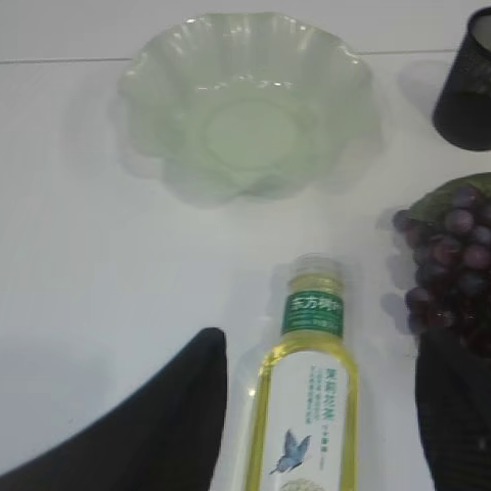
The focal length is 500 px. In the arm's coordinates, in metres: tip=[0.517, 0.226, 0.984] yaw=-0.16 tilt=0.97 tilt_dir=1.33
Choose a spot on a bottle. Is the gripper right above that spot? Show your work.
Bottle: pixel (303, 449)
Going straight down, the gripper lands at: (280, 472)
Offset right in the image: about 0.011 m
Offset up in the image: about 0.011 m
Image right, in the arm's axes = (cos(yaw), sin(yaw)) = (cos(-0.16), sin(-0.16)) = (0.987, -0.159)
Image up, in the arm's axes = (-sin(yaw), cos(yaw)) = (0.159, 0.987)
Move = offset right * image right + offset up * image up = 0.011 * (0.987, -0.159) + 0.011 * (0.159, 0.987) = (0.013, 0.009) m
Goal = tip + move = (0.517, 0.226) + (0.013, 0.009) = (0.530, 0.235) m
Length of the move = sqrt(0.013^2 + 0.009^2) = 0.016 m
Lined up (within 0.02 m)? 0.016 < 0.02, so yes
